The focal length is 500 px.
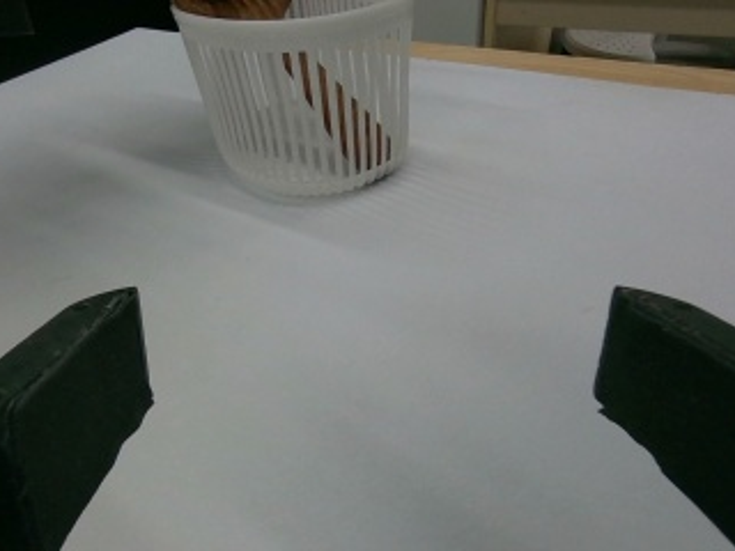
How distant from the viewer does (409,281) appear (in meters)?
0.224

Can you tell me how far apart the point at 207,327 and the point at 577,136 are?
0.788 ft

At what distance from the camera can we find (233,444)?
0.169 m

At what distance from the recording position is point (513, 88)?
0.366 metres

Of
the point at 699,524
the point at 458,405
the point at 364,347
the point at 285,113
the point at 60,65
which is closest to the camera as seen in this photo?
the point at 699,524

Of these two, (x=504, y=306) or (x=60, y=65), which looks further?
(x=60, y=65)

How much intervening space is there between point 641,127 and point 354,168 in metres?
0.178

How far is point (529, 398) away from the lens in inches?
6.94

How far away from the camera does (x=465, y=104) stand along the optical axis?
13.86 inches

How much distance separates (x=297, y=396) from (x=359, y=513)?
0.158 ft

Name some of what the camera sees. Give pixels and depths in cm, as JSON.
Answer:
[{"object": "basket", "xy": [302, 97], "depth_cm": 23.6}]

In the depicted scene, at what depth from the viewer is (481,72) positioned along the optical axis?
393 mm

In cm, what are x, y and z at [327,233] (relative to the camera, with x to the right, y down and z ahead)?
(-2.1, -2.2, 25.4)

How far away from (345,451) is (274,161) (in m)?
0.159

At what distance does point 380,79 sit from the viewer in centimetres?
24.3

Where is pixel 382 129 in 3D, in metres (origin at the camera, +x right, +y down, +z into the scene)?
(0.007, -0.076, 0.262)

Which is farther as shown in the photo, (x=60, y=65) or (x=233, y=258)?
(x=60, y=65)

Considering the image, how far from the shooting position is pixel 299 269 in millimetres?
235
